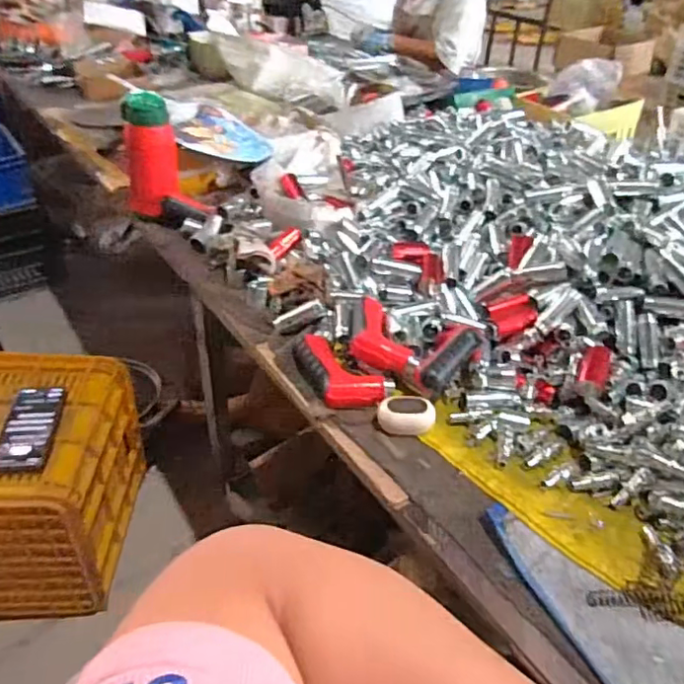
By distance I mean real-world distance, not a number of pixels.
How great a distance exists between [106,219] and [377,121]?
1.154 metres

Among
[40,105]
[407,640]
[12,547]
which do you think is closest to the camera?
[407,640]

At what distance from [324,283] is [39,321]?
1170mm

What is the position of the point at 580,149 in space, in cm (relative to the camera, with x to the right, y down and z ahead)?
(39.1, -31.4, 90.6)

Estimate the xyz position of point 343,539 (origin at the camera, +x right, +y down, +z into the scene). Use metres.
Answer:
(0.006, 0.383, 1.112)

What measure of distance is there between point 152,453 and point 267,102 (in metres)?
0.985

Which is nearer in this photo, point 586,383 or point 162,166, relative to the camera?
point 586,383

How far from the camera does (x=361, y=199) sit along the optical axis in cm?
94.7

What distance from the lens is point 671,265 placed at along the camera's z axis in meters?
0.704

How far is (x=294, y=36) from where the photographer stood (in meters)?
2.161

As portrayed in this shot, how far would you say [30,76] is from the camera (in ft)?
5.337

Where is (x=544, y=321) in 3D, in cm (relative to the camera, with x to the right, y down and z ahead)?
(26.0, -2.7, 71.6)

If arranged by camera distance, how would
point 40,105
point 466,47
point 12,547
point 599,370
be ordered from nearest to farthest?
1. point 599,370
2. point 12,547
3. point 40,105
4. point 466,47

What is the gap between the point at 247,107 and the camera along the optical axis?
1.529m

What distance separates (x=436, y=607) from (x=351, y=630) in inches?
2.00

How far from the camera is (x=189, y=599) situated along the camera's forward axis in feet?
0.862

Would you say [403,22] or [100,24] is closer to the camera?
[100,24]

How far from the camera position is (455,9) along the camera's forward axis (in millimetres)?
1927

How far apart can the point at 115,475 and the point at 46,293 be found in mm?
969

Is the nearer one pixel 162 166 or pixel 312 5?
pixel 162 166

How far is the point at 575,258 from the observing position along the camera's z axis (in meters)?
0.721

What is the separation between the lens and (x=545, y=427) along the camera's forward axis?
25.71 inches

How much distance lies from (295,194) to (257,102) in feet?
2.539
